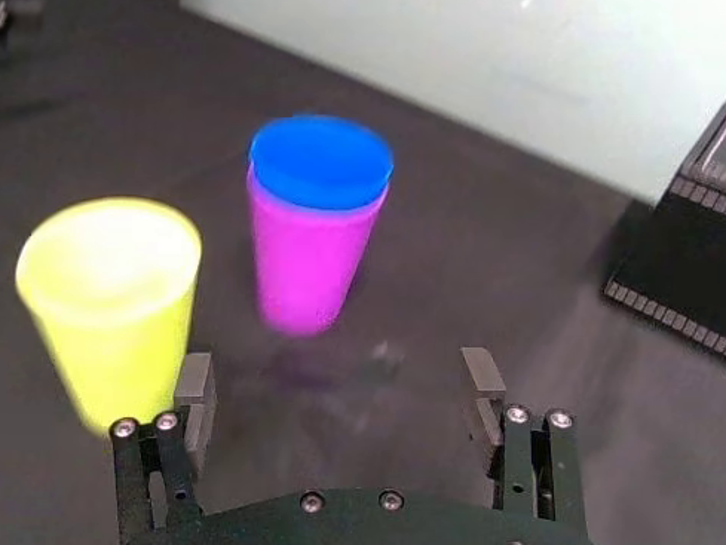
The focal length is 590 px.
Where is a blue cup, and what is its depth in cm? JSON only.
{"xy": [327, 162], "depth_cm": 27.1}
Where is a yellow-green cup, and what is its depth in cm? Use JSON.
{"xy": [106, 272], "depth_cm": 24.1}
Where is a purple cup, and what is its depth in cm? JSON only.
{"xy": [308, 250], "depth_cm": 25.6}
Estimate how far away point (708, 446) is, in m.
0.27
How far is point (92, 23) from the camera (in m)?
0.60
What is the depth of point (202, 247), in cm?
34.8
